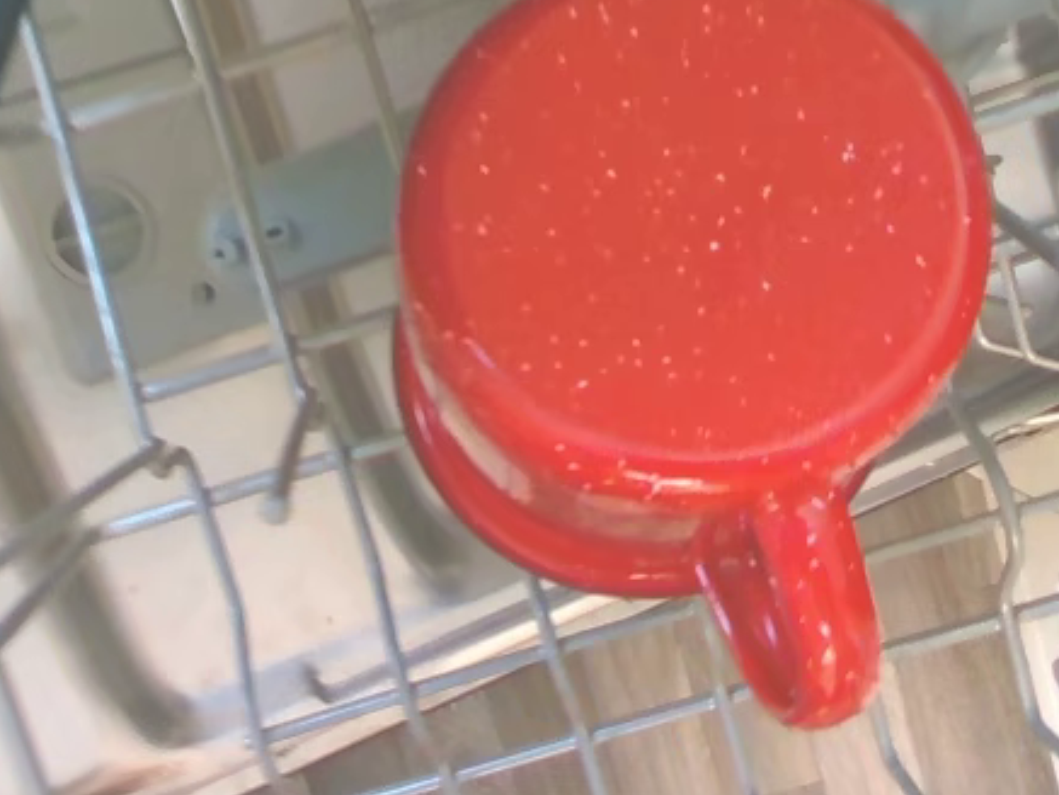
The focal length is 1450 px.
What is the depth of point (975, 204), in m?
0.19
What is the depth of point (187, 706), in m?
0.54
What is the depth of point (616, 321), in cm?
19.3
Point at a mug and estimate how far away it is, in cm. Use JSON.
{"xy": [691, 238], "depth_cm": 19.5}
